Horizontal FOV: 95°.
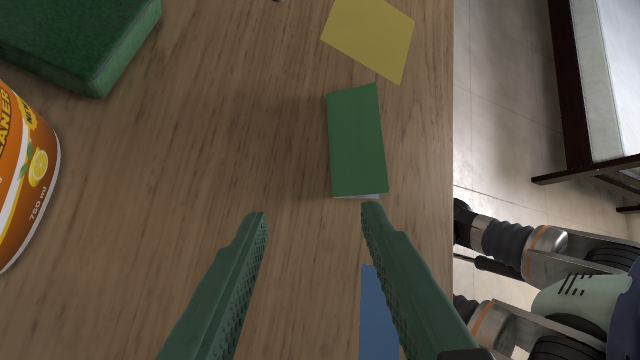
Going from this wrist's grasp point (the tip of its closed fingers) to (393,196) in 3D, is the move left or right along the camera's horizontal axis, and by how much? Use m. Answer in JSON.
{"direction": "right", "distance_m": 0.075}

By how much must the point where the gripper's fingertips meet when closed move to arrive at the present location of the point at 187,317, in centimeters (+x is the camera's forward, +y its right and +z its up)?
(-7.8, -3.6, -1.9)

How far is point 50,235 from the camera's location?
18.2cm

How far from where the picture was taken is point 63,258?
182 mm

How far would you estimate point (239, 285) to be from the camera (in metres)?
0.107

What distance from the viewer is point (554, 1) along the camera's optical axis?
190.6 centimetres

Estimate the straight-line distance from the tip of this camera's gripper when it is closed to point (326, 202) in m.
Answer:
0.093

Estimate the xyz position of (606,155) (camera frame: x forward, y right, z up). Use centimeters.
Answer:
(146.1, 141.8, 12.1)

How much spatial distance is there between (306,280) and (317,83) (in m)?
0.180

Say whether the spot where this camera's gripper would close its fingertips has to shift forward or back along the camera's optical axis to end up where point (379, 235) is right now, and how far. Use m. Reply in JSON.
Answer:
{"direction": "back", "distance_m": 0.040}

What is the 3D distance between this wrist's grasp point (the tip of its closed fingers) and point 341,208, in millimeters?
100

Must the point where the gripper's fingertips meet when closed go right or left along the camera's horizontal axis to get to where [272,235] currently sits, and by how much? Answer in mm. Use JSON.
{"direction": "left", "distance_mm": 34}

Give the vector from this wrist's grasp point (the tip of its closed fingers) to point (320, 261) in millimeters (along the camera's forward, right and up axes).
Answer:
(79, 4, -45)

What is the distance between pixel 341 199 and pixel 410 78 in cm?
17.1

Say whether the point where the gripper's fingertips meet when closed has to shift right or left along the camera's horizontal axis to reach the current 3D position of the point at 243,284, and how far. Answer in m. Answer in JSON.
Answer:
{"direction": "left", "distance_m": 0.025}

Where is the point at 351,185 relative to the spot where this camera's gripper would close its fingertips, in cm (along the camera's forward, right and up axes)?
(9.3, 3.1, 1.8)

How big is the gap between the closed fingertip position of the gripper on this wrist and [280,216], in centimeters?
8.0

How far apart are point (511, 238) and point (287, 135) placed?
66.3cm

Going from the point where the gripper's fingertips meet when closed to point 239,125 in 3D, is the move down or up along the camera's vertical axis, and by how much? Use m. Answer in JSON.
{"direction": "up", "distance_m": 0.068}

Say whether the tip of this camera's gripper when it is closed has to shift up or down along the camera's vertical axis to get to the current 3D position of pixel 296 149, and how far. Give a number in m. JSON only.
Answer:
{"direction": "up", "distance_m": 0.049}
